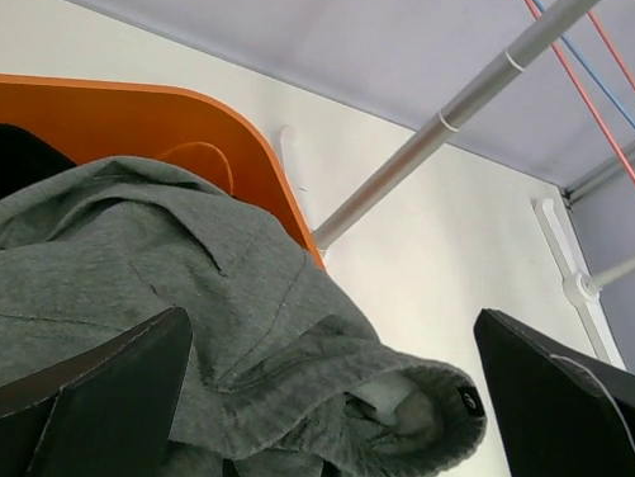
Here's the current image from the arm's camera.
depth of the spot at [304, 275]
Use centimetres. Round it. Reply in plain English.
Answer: From the lens, the spot at [304, 275] is about 29 centimetres away.
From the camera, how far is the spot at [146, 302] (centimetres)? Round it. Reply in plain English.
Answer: From the lens, the spot at [146, 302] is about 22 centimetres away.
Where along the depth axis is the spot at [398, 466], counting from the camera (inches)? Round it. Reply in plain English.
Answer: The distance between the lens and the spot at [398, 466] is 11 inches.
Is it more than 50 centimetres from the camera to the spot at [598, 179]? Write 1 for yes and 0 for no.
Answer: 1
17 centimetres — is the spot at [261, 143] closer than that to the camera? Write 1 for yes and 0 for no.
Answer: 0
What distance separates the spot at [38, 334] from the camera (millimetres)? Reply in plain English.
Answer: In camera coordinates, the spot at [38, 334] has a depth of 204 millimetres.
